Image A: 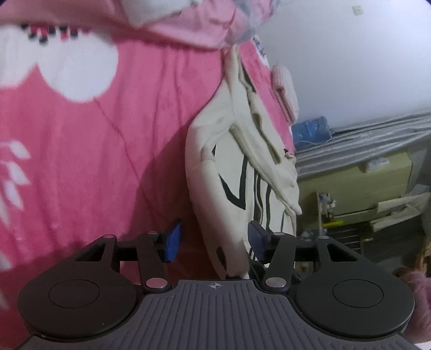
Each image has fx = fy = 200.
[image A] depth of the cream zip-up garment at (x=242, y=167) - 0.370 metres
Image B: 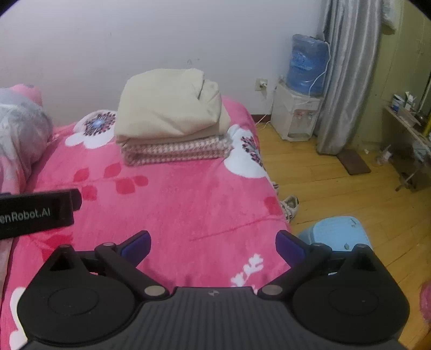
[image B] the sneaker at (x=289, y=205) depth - 0.905 metres
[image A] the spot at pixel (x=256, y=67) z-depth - 0.671 metres
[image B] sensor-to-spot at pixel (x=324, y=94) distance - 1.069 metres
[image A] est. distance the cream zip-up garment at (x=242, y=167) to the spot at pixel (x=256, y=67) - 0.505 metres
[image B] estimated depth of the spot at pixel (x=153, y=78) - 0.427 metres
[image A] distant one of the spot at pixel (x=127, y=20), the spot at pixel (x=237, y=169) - The spot at pixel (x=237, y=169)
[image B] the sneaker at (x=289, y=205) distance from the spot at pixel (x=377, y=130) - 1.135 metres
